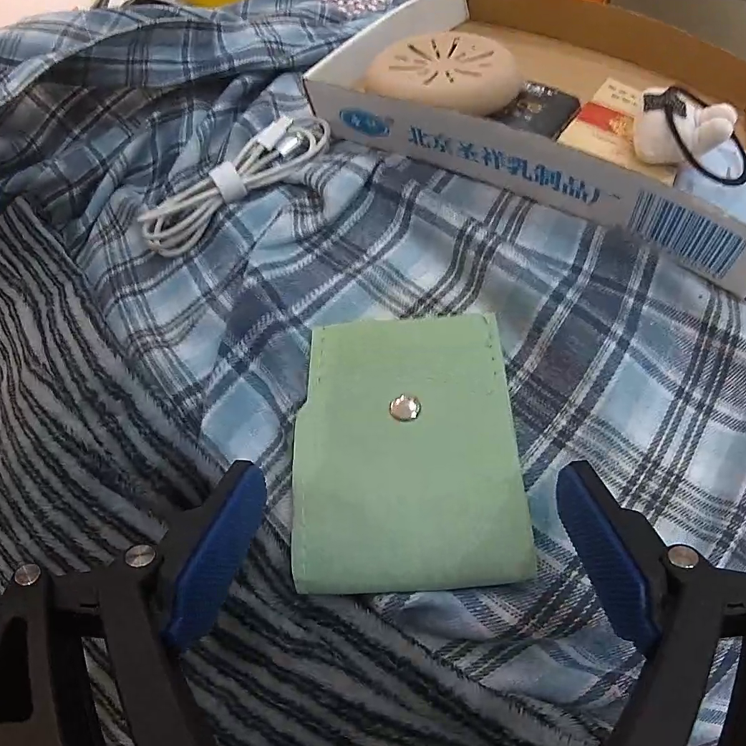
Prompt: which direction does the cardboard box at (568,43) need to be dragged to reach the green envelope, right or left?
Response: Left

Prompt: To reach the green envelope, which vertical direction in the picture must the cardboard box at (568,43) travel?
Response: Down

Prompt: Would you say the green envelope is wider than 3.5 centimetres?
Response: Yep

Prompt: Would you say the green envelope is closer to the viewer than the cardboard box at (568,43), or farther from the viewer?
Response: Closer

